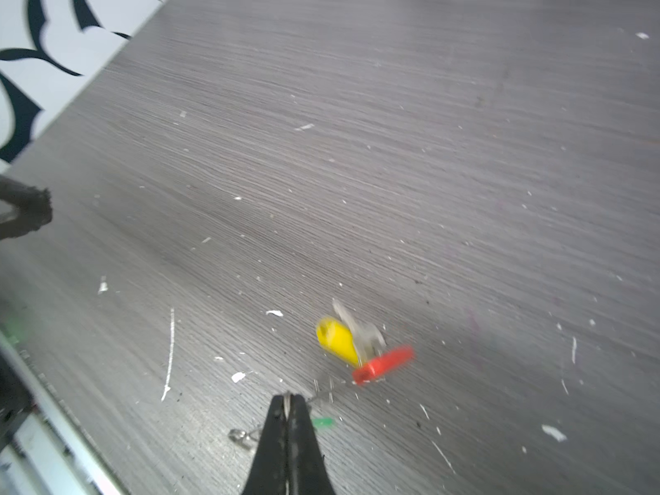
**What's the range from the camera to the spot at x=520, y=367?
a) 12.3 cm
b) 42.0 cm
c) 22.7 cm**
c) 22.7 cm

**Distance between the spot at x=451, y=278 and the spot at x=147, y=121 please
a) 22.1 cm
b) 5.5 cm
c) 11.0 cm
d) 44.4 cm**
d) 44.4 cm

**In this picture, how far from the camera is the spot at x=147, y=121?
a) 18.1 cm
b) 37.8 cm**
b) 37.8 cm

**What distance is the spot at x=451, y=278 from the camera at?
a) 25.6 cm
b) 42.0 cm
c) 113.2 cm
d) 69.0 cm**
a) 25.6 cm

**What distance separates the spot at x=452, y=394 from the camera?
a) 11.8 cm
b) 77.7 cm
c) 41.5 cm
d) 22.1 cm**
d) 22.1 cm

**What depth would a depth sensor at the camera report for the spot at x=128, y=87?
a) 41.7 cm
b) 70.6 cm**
a) 41.7 cm

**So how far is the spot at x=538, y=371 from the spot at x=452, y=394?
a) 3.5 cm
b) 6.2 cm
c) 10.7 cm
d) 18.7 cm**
b) 6.2 cm

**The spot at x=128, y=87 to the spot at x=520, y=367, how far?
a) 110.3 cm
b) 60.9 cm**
b) 60.9 cm

